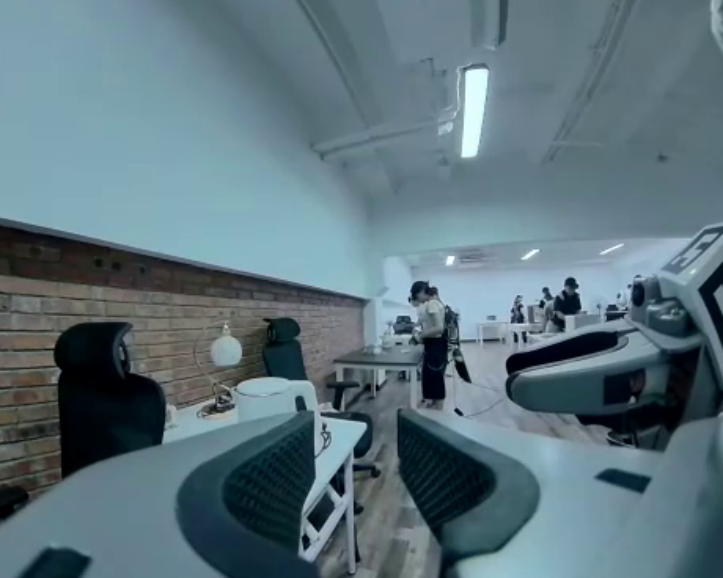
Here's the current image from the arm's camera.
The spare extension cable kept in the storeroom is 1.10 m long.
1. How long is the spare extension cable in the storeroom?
1.10 m
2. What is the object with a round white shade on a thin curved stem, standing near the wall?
It is a table lamp.
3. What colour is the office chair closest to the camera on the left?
Black
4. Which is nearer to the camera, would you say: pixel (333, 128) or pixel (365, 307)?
Pixel (333, 128).
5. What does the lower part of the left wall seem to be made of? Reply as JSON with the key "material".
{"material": "brick"}
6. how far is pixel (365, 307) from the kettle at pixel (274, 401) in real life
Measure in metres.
2.90 m.
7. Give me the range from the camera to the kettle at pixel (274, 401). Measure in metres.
0.47 m.
